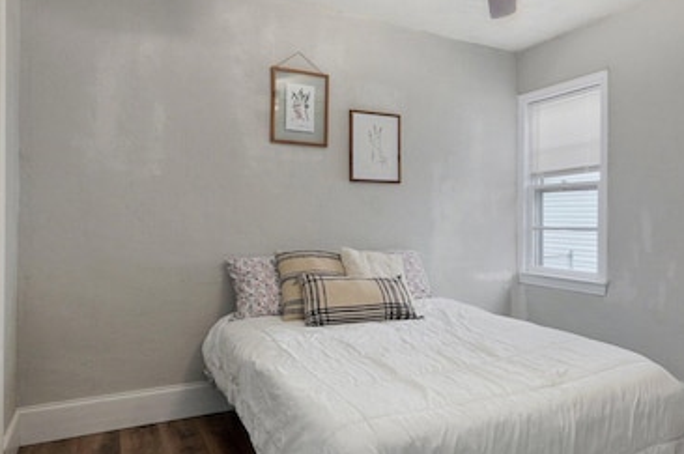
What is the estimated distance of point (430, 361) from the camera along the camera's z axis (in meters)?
2.00

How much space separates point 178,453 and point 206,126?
182 cm

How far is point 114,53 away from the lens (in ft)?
9.95

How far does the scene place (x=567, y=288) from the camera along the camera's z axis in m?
3.64

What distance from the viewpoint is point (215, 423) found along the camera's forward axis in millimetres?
3049

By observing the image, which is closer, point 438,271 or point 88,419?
point 88,419

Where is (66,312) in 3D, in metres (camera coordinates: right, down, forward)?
(-1.44, 0.46, 2.95)

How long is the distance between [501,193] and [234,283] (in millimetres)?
2251

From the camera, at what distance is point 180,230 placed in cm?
316

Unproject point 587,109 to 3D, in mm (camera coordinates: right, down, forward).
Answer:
(1826, -868, 3540)

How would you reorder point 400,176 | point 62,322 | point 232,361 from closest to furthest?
point 232,361 → point 62,322 → point 400,176

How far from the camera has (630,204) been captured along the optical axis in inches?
125

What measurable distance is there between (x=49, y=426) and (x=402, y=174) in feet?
8.41

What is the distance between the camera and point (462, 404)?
5.07ft

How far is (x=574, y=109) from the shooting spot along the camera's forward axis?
3.65m

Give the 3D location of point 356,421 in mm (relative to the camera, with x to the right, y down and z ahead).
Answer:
(50, 556, 1453)

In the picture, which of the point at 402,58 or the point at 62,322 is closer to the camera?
the point at 62,322

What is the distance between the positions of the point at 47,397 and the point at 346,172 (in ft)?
6.95

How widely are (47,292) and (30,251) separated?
230 millimetres

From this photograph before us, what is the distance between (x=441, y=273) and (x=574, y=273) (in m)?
1.00

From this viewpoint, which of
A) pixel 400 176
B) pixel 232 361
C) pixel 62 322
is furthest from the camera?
pixel 400 176

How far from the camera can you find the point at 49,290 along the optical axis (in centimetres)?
292

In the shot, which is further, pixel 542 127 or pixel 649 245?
pixel 542 127
